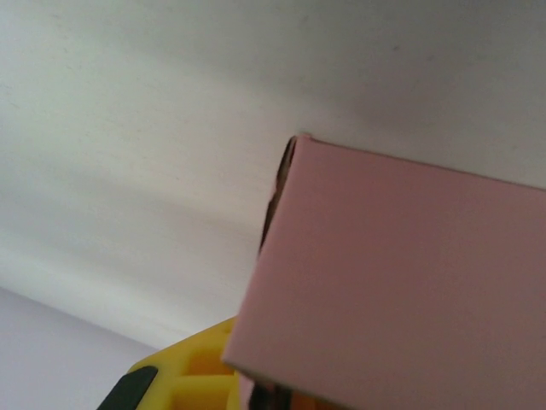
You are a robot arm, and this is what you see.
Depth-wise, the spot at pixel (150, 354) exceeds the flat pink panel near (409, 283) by forty-four centimetres.
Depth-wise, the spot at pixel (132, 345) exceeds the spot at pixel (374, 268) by forty-four centimetres.
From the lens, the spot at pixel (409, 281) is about six centimetres away.
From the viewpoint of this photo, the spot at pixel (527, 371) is five centimetres away.
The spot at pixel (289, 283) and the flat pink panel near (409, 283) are two centimetres apart.
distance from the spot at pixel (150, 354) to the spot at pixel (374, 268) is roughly fifty-two centimetres
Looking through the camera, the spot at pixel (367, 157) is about seven centimetres away.
